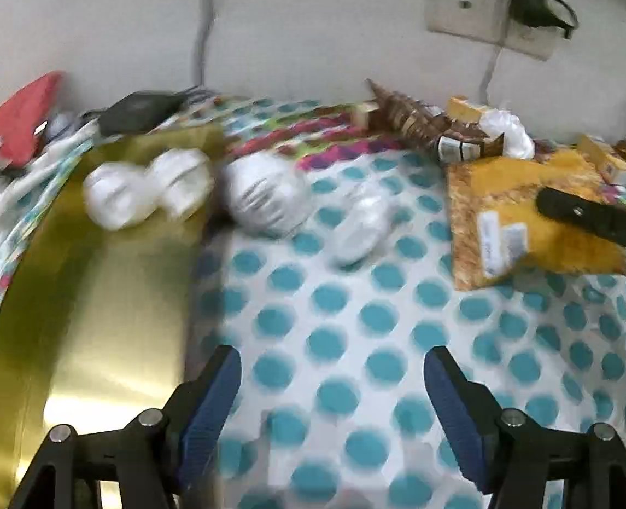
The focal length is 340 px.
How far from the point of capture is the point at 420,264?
236 mm

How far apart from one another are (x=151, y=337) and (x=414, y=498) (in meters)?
0.185

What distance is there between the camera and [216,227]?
26.6 cm

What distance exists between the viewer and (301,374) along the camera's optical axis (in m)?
0.186

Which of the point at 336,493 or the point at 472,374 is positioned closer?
the point at 336,493

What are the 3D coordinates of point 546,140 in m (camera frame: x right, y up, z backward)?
(0.328, 0.163, -0.370)

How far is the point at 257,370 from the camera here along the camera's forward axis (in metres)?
0.188

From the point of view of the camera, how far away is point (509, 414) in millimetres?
68

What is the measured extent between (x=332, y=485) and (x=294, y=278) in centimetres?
13.6

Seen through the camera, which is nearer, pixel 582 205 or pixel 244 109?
pixel 582 205

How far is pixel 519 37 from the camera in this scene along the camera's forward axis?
29.1cm

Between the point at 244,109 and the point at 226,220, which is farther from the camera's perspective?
the point at 244,109

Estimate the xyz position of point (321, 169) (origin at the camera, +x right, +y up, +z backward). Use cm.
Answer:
(0.8, 8.1, -31.4)

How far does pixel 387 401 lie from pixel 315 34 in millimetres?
403

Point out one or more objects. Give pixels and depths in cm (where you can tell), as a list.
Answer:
- cloth [364, 318]: 20.9 cm
- gold box lid [80, 318]: 20.5 cm
- clear plastic bag [507, 133]

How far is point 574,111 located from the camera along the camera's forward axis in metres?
0.341

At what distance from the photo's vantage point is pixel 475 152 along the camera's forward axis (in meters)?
0.241

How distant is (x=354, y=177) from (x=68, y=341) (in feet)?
0.920
